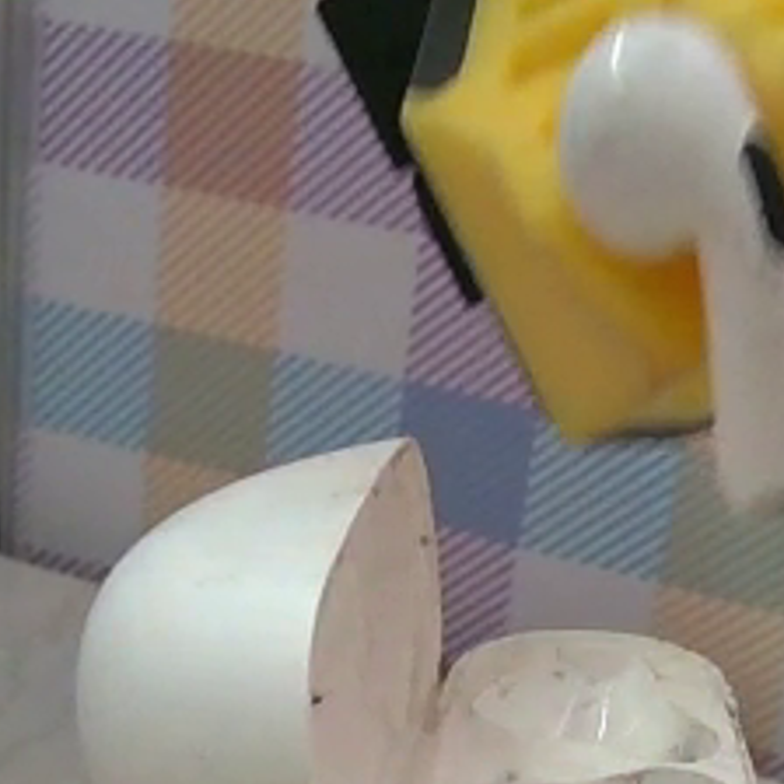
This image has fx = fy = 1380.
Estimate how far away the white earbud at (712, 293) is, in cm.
9.6
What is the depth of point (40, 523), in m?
0.947
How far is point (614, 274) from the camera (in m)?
0.100
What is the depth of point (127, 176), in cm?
86.3
